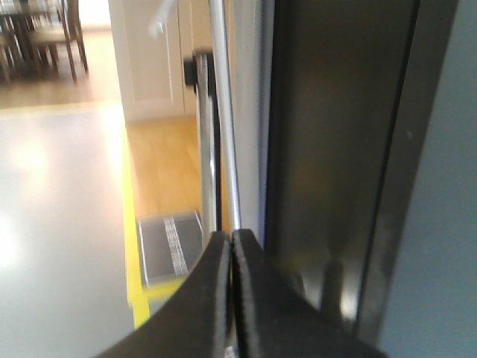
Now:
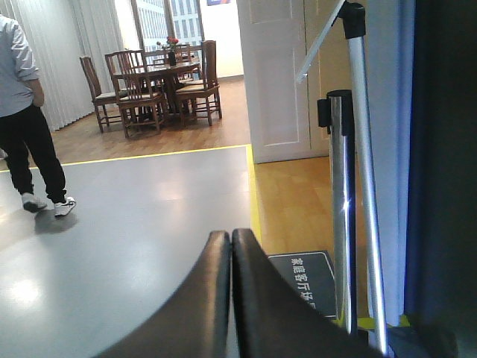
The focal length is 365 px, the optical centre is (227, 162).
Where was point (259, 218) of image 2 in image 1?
[132, 182]
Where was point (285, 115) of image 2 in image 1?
[158, 73]
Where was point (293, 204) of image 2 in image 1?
[166, 165]
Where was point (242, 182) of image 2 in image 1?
[112, 142]
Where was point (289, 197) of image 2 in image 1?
[162, 157]
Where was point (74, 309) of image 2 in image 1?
out of view
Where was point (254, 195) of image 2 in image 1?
[126, 157]
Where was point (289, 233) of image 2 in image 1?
[162, 193]
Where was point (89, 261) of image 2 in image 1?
out of view
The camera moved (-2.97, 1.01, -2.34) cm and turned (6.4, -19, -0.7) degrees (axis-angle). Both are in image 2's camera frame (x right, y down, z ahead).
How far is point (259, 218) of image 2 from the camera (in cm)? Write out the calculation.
In image 1: (132, 182)
Lens distortion: small
With the camera's turn undone = (132, 182) rotated by (-6.4, 19, 0.7) degrees = (254, 222)
Parallax in x = 254 - 259 = -5 px, too small to triangulate
Depth ≈ 211.9 cm
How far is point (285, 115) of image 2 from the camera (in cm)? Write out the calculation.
In image 1: (158, 73)
Lens distortion: small
With the camera's turn undone = (158, 73) rotated by (-6.4, 19, 0.7) degrees = (281, 116)
Parallax in x = 281 - 285 = -4 px, too small to triangulate
Depth ≈ 283.8 cm
